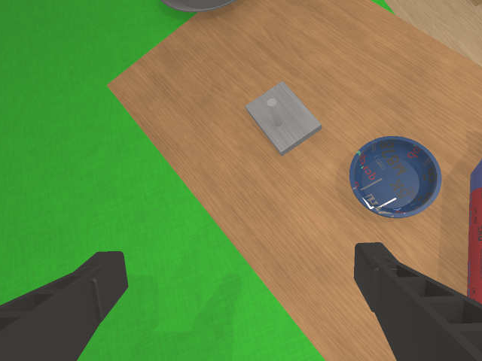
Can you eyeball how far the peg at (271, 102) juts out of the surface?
0.041 m.
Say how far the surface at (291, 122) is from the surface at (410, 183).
0.138 m.
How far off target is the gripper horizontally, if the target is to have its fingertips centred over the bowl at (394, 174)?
0.135 m.
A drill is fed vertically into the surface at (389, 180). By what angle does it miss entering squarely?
0 degrees.
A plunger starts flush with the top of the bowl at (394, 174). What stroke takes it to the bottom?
0.020 m.
